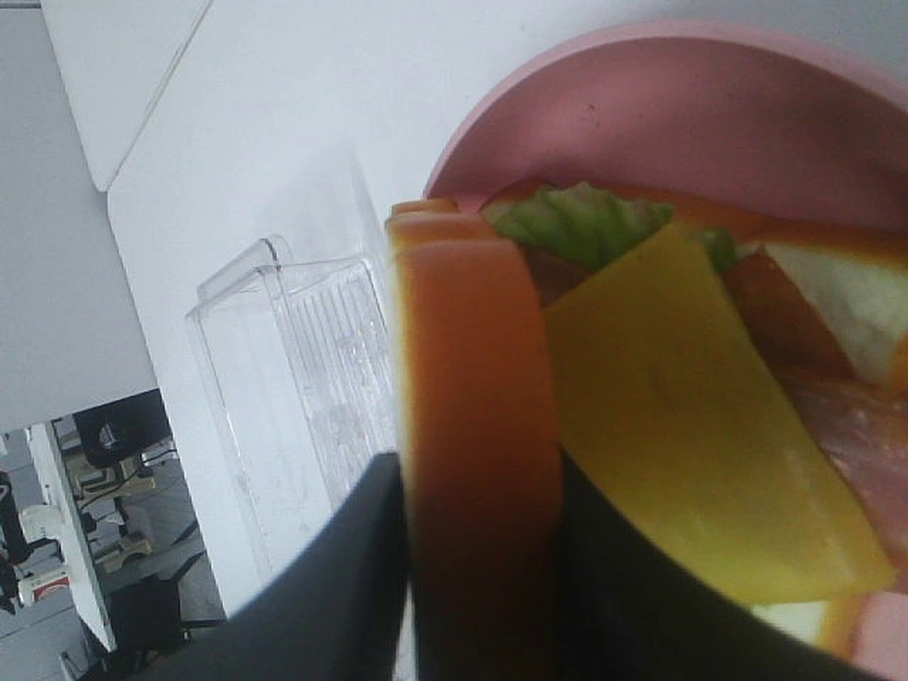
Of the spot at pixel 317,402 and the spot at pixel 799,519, the spot at pixel 317,402 is lower.
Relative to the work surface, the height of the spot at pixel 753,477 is 3.9cm.
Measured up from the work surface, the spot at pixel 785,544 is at 3.9cm.
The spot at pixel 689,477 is 4.0cm above the work surface.
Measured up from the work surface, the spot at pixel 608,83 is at 1.8cm.
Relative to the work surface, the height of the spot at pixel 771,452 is 3.9cm.
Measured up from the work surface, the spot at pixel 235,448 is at 4.4cm.
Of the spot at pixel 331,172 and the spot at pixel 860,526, the spot at pixel 331,172 is lower.
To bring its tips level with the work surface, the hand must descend 10.0cm.
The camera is 16.3cm above the work surface.
